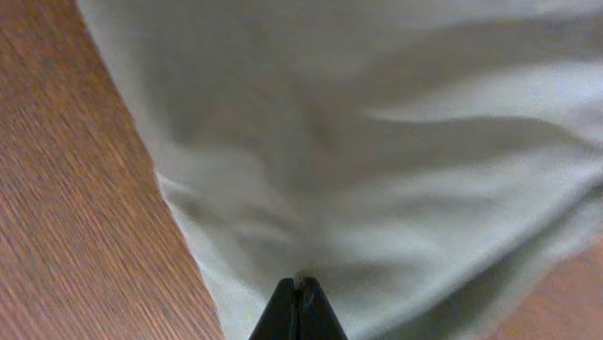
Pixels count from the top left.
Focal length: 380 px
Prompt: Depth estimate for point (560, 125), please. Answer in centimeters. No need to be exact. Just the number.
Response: 18

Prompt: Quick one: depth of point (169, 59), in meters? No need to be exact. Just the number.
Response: 0.14

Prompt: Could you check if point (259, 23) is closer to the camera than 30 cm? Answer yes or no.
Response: yes

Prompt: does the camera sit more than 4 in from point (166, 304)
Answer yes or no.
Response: yes

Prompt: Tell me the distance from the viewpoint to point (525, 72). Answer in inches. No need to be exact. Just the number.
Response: 7

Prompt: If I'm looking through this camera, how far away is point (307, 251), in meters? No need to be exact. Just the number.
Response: 0.15

